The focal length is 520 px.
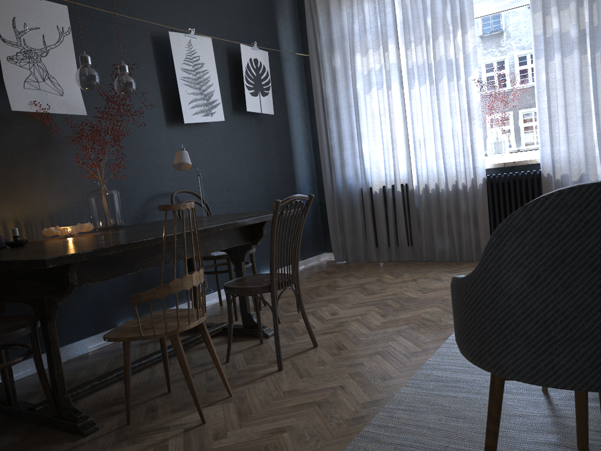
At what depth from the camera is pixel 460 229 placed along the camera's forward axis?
4.68 meters

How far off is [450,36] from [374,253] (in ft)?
6.85

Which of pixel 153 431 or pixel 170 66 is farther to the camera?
pixel 170 66

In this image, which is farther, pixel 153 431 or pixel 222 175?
pixel 222 175

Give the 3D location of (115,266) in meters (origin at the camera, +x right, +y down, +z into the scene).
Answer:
(-0.79, 0.14, 2.21)

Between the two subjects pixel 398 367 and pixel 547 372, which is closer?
pixel 547 372

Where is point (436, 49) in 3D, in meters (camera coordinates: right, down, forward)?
(1.18, -1.60, 4.51)

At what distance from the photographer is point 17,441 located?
6.68ft

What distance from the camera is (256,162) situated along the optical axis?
4724 millimetres

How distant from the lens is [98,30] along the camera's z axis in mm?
3365

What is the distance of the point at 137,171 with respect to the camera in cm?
358

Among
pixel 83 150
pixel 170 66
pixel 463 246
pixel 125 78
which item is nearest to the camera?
pixel 125 78

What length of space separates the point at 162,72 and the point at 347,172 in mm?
2114

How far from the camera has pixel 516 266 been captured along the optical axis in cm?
116

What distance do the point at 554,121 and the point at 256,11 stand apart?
278 cm

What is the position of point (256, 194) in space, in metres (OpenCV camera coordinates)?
(-0.40, -0.36, 4.70)

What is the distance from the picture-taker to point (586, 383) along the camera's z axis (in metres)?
1.13

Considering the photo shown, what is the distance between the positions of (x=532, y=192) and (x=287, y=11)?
9.70ft

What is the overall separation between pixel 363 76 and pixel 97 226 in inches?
119

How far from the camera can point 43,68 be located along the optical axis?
9.64 ft

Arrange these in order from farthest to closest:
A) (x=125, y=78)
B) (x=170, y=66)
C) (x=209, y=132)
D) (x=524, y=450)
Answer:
(x=209, y=132), (x=170, y=66), (x=125, y=78), (x=524, y=450)

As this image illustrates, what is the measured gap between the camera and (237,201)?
448 centimetres

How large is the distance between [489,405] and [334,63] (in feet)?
14.0
